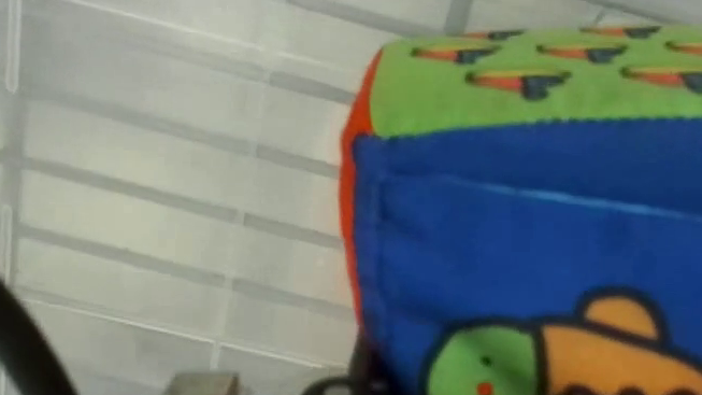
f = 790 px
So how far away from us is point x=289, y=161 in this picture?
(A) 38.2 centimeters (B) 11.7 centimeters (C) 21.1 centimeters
(C) 21.1 centimeters
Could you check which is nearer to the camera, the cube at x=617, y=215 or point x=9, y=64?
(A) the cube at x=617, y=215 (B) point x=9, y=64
(A) the cube at x=617, y=215
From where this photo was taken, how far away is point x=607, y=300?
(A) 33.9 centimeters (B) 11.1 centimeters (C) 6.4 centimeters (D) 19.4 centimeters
(B) 11.1 centimeters
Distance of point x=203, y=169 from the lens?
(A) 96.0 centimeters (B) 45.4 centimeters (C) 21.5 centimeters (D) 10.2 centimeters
(C) 21.5 centimeters
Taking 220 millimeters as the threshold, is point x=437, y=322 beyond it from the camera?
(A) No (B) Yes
(A) No
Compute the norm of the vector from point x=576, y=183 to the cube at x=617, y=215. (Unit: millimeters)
7 millimeters
